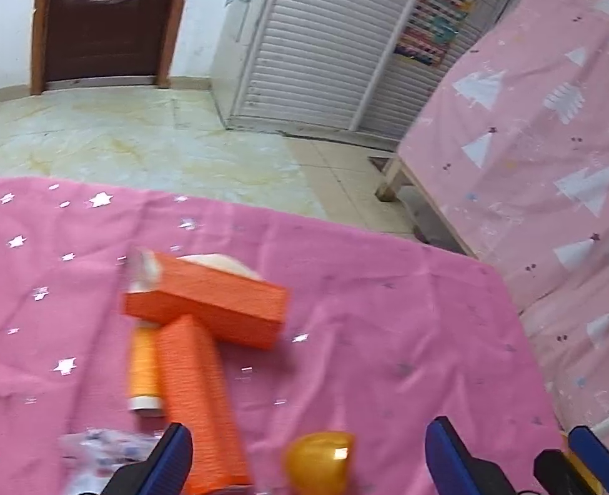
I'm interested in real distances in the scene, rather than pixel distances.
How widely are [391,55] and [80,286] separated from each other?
2177mm

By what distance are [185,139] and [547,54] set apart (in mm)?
1679

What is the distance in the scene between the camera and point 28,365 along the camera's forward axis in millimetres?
167

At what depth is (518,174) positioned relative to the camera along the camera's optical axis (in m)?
1.28

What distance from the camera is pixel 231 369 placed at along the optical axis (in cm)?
21.1

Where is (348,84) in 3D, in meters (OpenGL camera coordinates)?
(0.243, 0.939, -2.036)

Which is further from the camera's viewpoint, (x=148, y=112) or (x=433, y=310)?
(x=148, y=112)

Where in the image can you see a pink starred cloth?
(398, 341)

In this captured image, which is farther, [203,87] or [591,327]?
[203,87]

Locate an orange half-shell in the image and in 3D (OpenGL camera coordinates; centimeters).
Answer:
(320,469), at (0.7, -10.0, -15.2)

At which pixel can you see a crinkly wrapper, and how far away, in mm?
(98, 454), 123 mm

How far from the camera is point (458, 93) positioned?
148.8cm

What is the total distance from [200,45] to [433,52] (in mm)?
1415

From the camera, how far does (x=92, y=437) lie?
0.424 feet

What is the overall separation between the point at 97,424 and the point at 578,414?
1358 mm

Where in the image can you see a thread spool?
[145,369]

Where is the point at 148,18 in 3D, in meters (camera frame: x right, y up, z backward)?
(-0.918, 1.459, -1.914)

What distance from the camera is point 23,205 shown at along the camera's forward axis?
9.68 inches

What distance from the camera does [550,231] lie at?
3.797 feet

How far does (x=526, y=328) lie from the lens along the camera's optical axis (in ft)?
3.82

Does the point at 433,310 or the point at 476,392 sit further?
the point at 433,310
